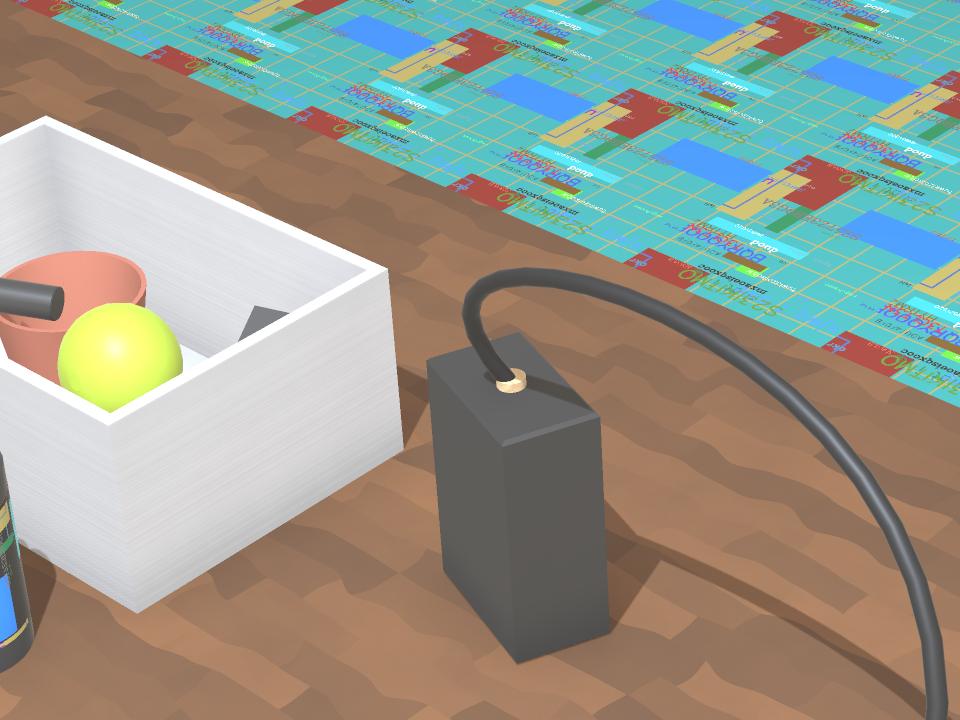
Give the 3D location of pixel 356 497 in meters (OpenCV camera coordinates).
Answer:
(-0.069, 0.077, 1.608)

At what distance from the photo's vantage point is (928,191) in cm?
314.1

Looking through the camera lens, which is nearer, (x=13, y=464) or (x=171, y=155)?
(x=13, y=464)

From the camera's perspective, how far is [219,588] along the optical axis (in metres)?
1.543

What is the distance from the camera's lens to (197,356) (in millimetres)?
1740

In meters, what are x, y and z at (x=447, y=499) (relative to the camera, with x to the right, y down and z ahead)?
(-0.017, 0.073, 1.501)

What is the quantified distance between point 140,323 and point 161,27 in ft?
6.868

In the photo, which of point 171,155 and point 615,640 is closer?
point 615,640

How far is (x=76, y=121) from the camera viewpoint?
2.021m

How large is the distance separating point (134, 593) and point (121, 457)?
3.33 inches

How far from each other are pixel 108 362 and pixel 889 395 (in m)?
0.451

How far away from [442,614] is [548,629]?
0.229 feet

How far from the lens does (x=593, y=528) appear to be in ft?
4.756

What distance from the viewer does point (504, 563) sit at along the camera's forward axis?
1444 millimetres

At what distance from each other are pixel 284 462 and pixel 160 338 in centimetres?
9.6

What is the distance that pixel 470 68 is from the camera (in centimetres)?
346.3

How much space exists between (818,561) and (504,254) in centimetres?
38.1

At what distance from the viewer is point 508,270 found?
1346 millimetres

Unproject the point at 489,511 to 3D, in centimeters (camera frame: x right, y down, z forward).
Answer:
(0.5, 7.6, 144.4)

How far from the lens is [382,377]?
161.0 centimetres

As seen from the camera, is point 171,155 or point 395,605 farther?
point 171,155
